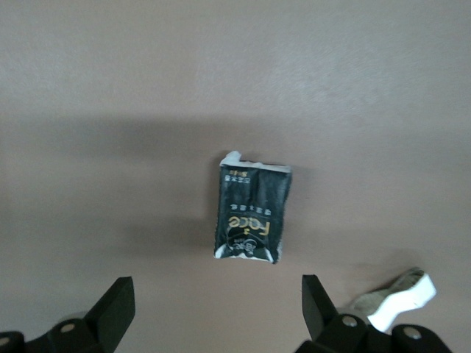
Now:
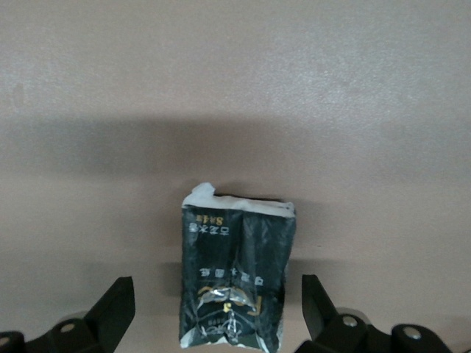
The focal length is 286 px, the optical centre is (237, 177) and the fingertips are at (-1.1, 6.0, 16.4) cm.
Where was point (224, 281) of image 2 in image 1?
[245, 213]
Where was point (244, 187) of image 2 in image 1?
[258, 156]
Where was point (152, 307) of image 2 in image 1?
[190, 240]
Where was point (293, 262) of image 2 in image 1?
[289, 208]
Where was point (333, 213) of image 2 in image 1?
[317, 175]
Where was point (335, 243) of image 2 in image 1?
[317, 196]
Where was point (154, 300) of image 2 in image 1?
[191, 236]
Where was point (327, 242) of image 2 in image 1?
[312, 195]
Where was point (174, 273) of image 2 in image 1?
[206, 220]
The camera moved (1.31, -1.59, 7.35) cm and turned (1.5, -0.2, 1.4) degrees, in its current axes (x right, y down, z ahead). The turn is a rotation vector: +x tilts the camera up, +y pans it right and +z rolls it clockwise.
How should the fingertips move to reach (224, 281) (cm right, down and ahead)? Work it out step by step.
Same point in image 1: (245, 213)
Lens distortion: small
Corrected for the turn = (245, 213) rotated by (-1.5, 0.2, -1.4) degrees = (247, 220)
Shift in y = 220 − 281 = -61 px
Pixels from centre = 220 − 177 = 43 px
Depth = (focal length × move down − pixels from centre × move ahead) / shift = (286 × (-1.59) − 43 × 7.35) / (-61) = (-454.74 − 316.05) / (-61) = -770.79 / (-61) = 12.6 cm
Right of the camera = (x − centre x) × depth / focal length = (224 − 237) × 12.6 / 286 = -0.6 cm
Down from the camera = (y − centre y) × depth / focal length = (281 − 177) × 12.6 / 286 = 4.6 cm
Offset = (right, down, depth) − fingertips = (-0.6, 4.6, 12.6) − (-1.1, 6.0, 16.4) = (0.5, -1.4, -3.8) cm
Between the fingers? maybe
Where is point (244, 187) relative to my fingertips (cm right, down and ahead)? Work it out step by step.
Same point in image 1: (258, 156)
Lens distortion: small
Corrected for the turn = (258, 156) rotated by (-1.5, 0.2, -1.4) degrees = (259, 163)
Shift in y = 163 − 187 = -24 px
Pixels from centre = 163 − 177 = -14 px
Depth = (focal length × move down − pixels from centre × move ahead) / shift = (286 × (-1.59) − (-14) × 7.35) / (-24) = (-454.74 − (-102.9)) / (-24) = -351.84 / (-24) = 14.7 cm
Right of the camera = (x − centre x) × depth / focal length = (244 − 237) × 14.7 / 286 = 0.4 cm
Down from the camera = (y − centre y) × depth / focal length = (187 − 177) × 14.7 / 286 = 0.5 cm
Offset = (right, down, depth) − fingertips = (0.4, 0.5, 14.7) − (-1.1, 6.0, 16.4) = (1.5, -5.5, -1.7) cm
Between the fingers? no
